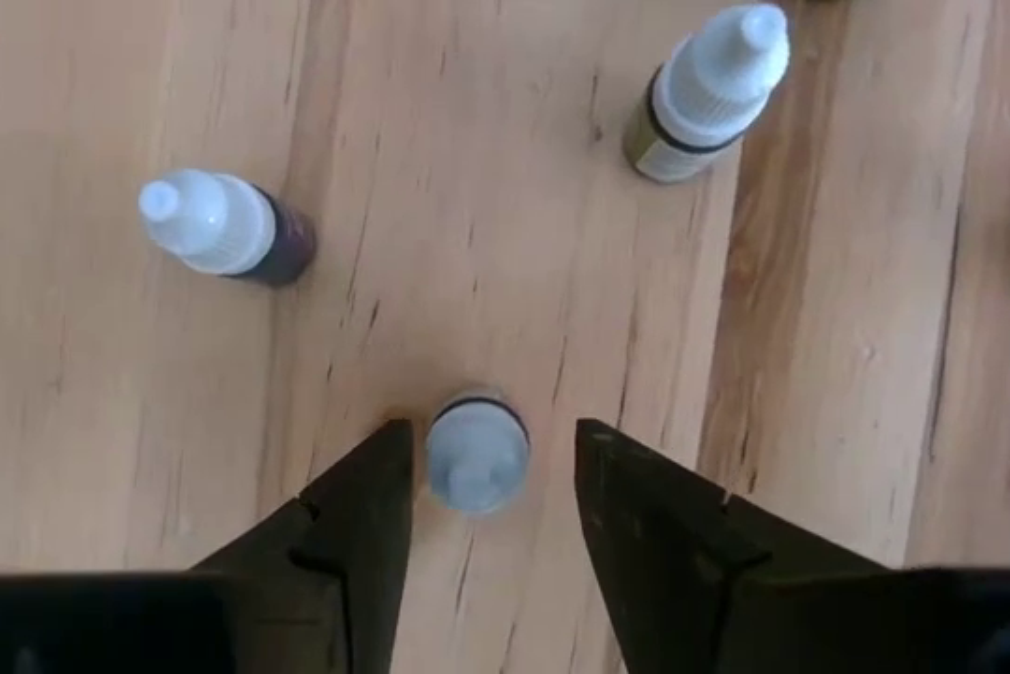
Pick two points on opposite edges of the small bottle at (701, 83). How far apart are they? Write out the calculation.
True size ≈ 1.6 cm
Edge pixels: (671, 58), (748, 123)
Apparent size = √((748 − 671)² + (123 − 58)²) = 101 px
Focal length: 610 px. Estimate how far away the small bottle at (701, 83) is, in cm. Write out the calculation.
Depth = focal length × true size / apparent size = 610 × 1.6 / 101 = 9.7 cm
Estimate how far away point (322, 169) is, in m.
0.136
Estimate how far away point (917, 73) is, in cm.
12.4
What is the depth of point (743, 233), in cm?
12.7
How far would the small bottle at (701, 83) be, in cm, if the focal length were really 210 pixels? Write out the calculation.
Depth = focal length × true size / apparent size = 210 × 1.6 / 101 = 3.3 cm
